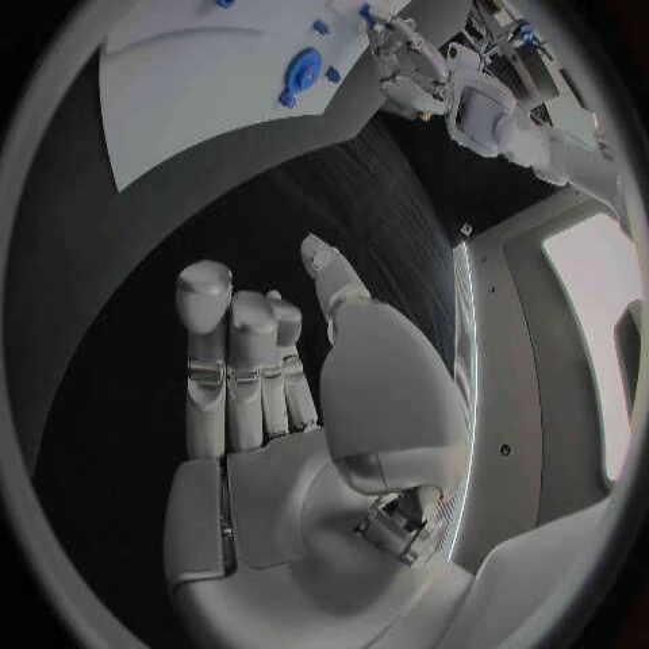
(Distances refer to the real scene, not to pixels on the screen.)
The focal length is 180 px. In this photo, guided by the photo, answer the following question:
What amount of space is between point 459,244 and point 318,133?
292.4 cm

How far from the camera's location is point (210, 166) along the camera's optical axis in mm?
201

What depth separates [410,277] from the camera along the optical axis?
1.233 metres

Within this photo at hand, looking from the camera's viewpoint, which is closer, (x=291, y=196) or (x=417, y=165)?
(x=291, y=196)

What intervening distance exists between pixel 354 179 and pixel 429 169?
5.826 ft

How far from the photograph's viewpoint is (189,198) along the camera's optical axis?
0.689ft

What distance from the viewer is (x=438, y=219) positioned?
7.023ft

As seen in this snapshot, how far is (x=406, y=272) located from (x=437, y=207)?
180.8cm

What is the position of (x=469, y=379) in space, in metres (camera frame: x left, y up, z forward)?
(-1.284, -0.385, 1.229)

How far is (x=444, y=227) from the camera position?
2249 mm

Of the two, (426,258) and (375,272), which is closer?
(375,272)

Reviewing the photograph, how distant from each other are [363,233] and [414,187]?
149.0cm

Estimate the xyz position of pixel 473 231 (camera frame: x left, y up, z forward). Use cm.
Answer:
(-229.1, 109.1, 202.0)

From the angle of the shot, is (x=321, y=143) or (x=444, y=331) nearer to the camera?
(x=321, y=143)

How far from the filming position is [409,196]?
1615mm

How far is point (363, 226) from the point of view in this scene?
102.7 cm

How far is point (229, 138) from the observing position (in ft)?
0.615
